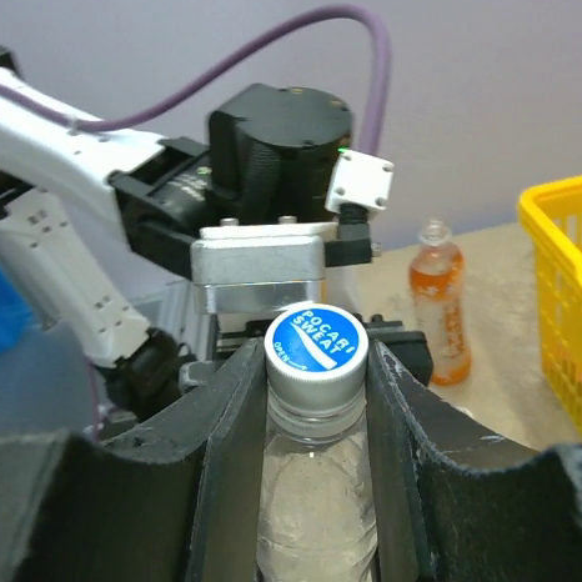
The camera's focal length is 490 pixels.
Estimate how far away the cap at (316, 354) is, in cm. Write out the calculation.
Actual span ~ 3.8 cm
Opposite edges: (316, 304), (316, 438)
Apparent span = 438 - 304 = 134 px
Distance = focal length * actual span / apparent span = 490 * 3.8 / 134 = 13.9 cm
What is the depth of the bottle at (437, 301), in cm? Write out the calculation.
Actual span ~ 4.8 cm
Opposite edges: (414, 303), (461, 300)
Apparent span = sqrt((461 - 414)**2 + (303 - 300)**2) = 47 px
Distance = focal length * actual span / apparent span = 490 * 4.8 / 47 = 50.0 cm
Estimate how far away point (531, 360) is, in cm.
60.7
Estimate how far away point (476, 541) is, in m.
0.046
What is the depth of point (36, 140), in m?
0.319
